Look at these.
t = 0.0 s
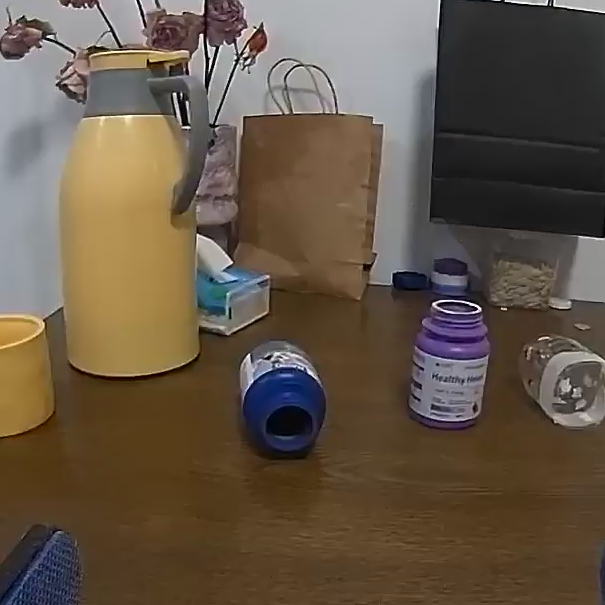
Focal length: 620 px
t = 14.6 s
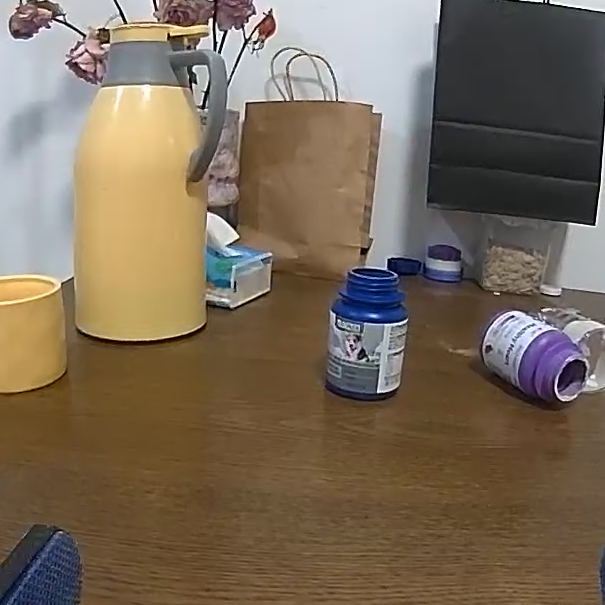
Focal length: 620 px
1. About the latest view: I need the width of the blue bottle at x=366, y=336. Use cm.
I'd estimate 6.3 cm.
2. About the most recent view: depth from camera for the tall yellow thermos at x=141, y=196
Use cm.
Somewhere near 52.2 cm.
